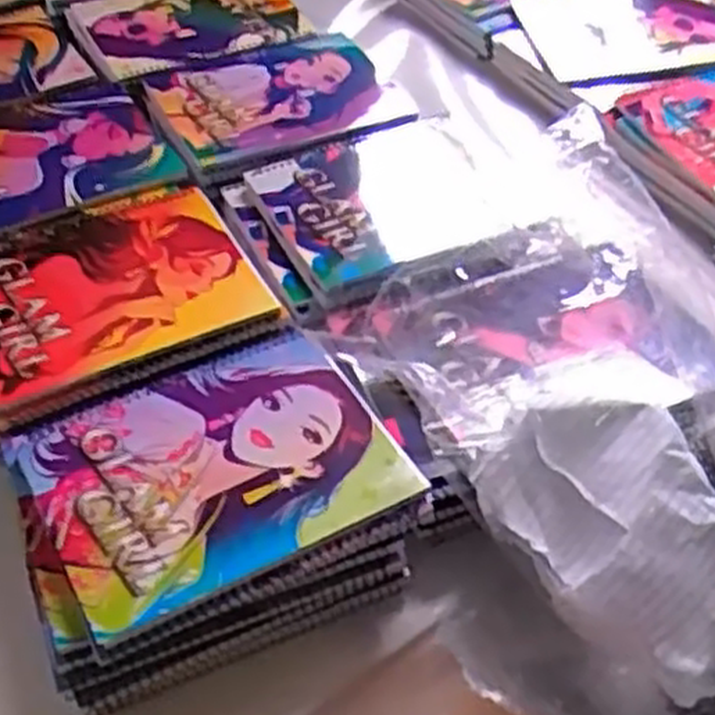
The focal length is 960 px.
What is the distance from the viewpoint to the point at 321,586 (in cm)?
54.1

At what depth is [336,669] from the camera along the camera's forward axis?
1.771ft

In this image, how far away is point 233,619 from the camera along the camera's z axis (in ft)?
1.713

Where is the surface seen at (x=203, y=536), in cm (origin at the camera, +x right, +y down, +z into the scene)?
(-8.4, 9.8, 52.7)

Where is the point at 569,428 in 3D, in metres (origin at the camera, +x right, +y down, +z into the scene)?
(0.112, 0.037, 0.523)

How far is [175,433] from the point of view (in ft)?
1.872

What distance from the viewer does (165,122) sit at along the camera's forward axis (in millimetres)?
782

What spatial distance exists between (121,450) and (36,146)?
0.315 m

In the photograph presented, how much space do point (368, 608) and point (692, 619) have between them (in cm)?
17.5

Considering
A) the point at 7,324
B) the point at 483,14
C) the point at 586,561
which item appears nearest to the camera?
the point at 586,561

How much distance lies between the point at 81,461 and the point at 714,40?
0.712 metres

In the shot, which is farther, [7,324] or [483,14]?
[483,14]

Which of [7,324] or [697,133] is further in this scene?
[697,133]

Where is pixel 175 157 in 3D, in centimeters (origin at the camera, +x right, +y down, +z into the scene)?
(-14.4, -15.9, 75.1)

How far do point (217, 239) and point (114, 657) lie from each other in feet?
1.011

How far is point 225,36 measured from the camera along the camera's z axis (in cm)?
86.3

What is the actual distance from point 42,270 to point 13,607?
0.744 feet

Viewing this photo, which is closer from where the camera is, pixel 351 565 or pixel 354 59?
pixel 351 565

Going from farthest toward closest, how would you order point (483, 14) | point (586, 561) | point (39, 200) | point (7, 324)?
1. point (483, 14)
2. point (39, 200)
3. point (7, 324)
4. point (586, 561)

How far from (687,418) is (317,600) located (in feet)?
0.825

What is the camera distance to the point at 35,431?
1.853ft

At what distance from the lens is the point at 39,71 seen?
2.667ft

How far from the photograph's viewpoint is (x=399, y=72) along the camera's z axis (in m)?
0.951
